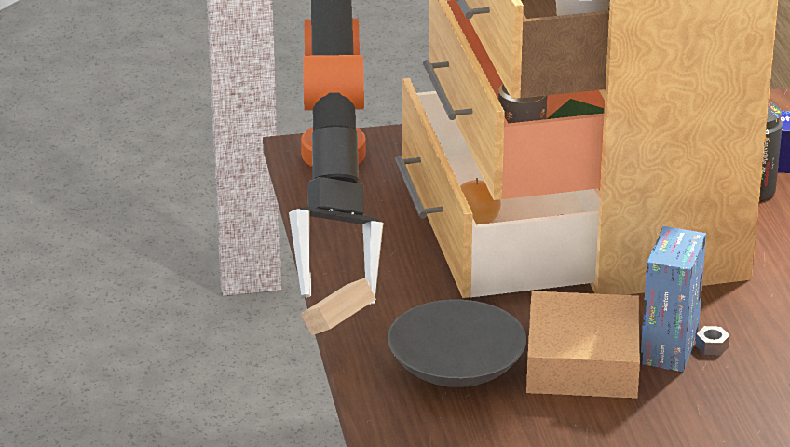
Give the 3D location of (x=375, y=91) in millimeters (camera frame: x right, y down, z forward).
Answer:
(-46, -315, 5578)

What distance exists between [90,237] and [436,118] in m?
1.678

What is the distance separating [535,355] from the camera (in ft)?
9.938

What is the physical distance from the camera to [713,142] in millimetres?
3153

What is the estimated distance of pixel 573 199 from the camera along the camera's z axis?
3444 millimetres

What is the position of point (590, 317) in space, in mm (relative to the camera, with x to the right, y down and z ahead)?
(260, 125, 3104)

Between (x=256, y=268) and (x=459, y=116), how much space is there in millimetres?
1564

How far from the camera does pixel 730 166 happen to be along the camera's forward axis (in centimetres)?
318.0

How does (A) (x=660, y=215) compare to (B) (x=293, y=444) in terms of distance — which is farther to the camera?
(B) (x=293, y=444)

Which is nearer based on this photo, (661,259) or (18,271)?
(661,259)

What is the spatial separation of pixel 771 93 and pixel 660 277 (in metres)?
0.817

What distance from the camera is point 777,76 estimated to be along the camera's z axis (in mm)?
5174

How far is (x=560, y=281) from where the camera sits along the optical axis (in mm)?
3246

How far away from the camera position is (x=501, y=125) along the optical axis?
10.141 ft

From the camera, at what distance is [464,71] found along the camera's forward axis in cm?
323.9

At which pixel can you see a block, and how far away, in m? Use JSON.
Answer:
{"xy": [338, 306], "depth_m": 3.059}

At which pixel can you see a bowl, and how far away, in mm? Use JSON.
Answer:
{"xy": [456, 342], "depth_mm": 3149}

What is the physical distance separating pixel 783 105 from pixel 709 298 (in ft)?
1.917

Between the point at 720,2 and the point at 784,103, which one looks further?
the point at 784,103
